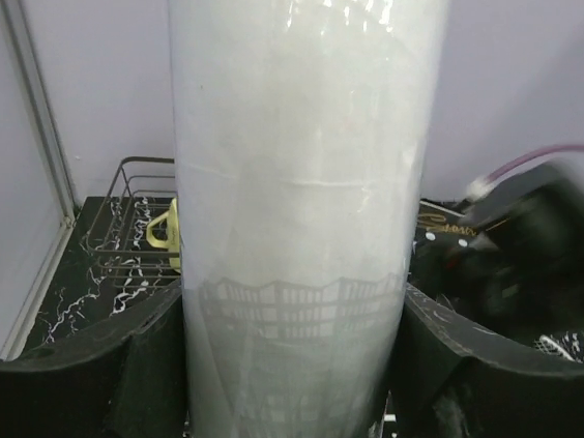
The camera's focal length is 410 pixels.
Kindly provide the distance between the back wall at <522, 67> and the spot at <447, 39>.
I'd say 17.2 cm.
How far are the spot at <560, 286> and the tube at <307, 234> from each other?
26.0 cm or so.
Which has the larger depth value, the spot at <45, 312> or the spot at <447, 39>?
Farther: the spot at <447, 39>
